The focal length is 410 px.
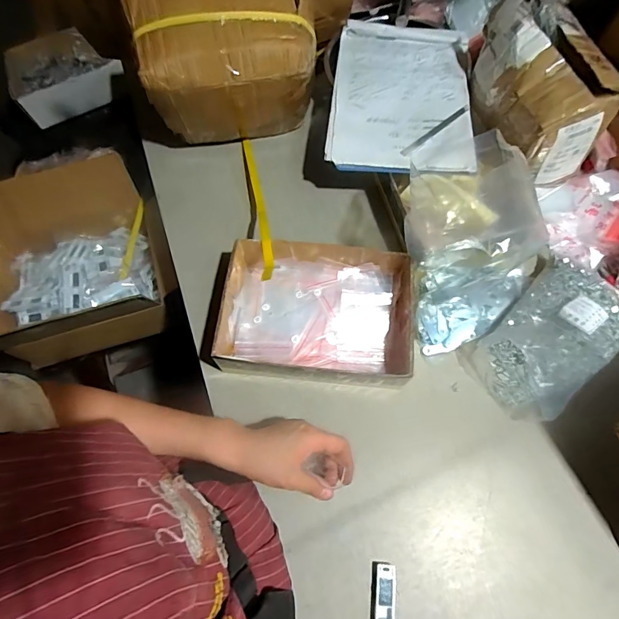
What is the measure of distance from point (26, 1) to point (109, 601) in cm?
82.9

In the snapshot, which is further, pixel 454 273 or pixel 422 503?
pixel 454 273

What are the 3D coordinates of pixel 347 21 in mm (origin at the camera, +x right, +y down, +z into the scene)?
(65, -487, 697)

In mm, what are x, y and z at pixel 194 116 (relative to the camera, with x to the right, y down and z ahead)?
(-174, -293, 625)

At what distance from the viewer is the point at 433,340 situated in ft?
1.90

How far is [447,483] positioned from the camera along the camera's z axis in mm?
517

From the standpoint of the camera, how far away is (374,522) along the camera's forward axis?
50.1 centimetres

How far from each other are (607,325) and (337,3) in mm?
648

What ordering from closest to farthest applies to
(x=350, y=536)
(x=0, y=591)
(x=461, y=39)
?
(x=0, y=591) < (x=350, y=536) < (x=461, y=39)

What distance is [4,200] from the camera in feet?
2.66

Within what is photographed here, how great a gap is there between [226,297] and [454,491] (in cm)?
37.9

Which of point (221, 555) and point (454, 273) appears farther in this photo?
point (454, 273)

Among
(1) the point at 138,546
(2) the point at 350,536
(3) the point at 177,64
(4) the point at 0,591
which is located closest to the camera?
(4) the point at 0,591

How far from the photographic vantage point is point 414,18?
749 millimetres

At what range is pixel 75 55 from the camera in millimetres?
1073

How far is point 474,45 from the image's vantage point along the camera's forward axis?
2.326 feet

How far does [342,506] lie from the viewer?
1.691 ft

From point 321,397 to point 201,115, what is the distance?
45.7 centimetres

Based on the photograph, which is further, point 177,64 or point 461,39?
point 461,39

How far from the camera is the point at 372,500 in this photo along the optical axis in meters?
0.52

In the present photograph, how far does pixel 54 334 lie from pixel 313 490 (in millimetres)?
584

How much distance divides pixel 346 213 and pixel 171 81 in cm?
31.4

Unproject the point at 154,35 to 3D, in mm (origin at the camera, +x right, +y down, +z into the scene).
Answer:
(-209, -370, 556)
